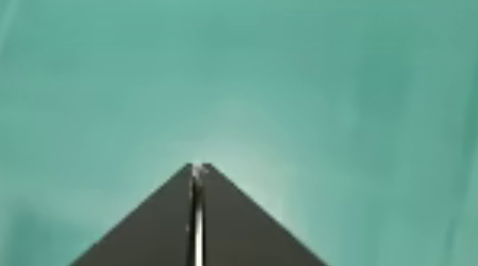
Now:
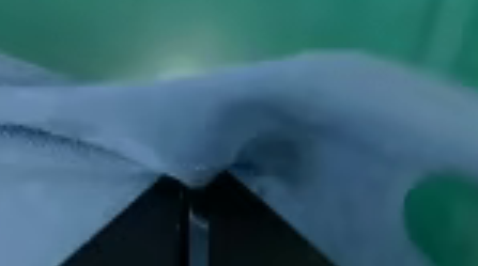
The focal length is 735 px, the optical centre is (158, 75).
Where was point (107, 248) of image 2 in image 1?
on the gripper
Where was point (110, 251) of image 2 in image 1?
on the gripper
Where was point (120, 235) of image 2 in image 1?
on the gripper
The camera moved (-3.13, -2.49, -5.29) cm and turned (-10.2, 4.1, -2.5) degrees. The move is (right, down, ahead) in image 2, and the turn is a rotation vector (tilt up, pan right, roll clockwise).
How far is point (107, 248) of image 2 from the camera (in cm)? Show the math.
In image 1: it moves with the camera, so can't triangulate
Depth ≈ 12.0 cm
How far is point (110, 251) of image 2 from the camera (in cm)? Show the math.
In image 1: it moves with the camera, so can't triangulate
Depth ≈ 11.9 cm
